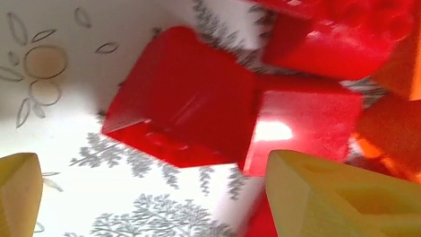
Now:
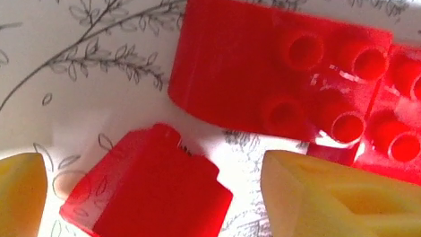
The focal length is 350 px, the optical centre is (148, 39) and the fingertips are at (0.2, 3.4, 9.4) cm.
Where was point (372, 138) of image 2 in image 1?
[328, 6]
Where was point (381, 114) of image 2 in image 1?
out of view
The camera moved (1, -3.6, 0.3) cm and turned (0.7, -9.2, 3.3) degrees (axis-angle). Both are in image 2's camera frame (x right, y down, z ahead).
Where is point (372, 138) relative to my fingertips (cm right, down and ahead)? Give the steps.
Same point in image 1: (328, 6)
Lens distortion: small
Corrected for the turn = (328, 6) rotated by (-0.7, 9.2, -3.3) degrees = (403, -6)
Shift in y = -6 - 138 = -144 px
Pixels from centre = -6 - 39 = -45 px
Depth = (focal length * move down - pixels from centre * move ahead) / shift = (350 * (-3.6) - (-45) * 0.3) / (-144) = (-1260 - (-13.5)) / (-144) = -1246.5 / (-144) = 8.7 cm
Right of the camera = (x - centre x) * depth / focal length = (372 - 148) * 8.7 / 350 = 5.6 cm
Down from the camera = (y - centre y) * depth / focal length = (138 - 39) * 8.7 / 350 = 2.5 cm
From the fingertips = (right, down, depth) - fingertips = (5.6, 2.5, 8.7) - (0.2, 3.4, 9.4) = (5.4, -0.9, -0.7) cm
Between the fingers? no
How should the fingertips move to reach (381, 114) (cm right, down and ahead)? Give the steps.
Same point in image 1: out of view, so can't triangulate
Depth by eye: about 8.7 cm
Right of the camera = (x - centre x) * depth / focal length = (381 - 148) * 8.7 / 350 = 5.8 cm
Down from the camera = (y - centre y) * depth / focal length = (114 - 39) * 8.7 / 350 = 1.9 cm
From the fingertips = (right, down, depth) - fingertips = (5.8, 1.9, 8.7) - (0.2, 3.4, 9.4) = (5.6, -1.5, -0.7) cm
Between the fingers? no
